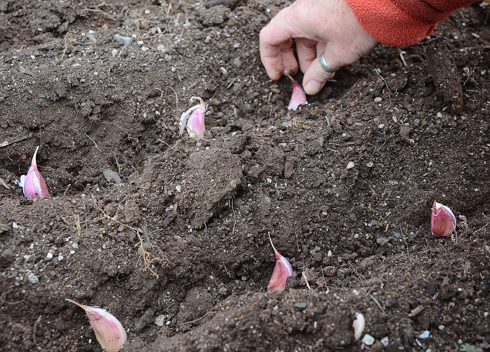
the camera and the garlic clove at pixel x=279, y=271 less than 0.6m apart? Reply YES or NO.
YES
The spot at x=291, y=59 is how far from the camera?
0.479m
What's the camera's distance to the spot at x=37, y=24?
0.473m
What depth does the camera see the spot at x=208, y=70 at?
0.473m
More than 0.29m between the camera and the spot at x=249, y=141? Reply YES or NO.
YES
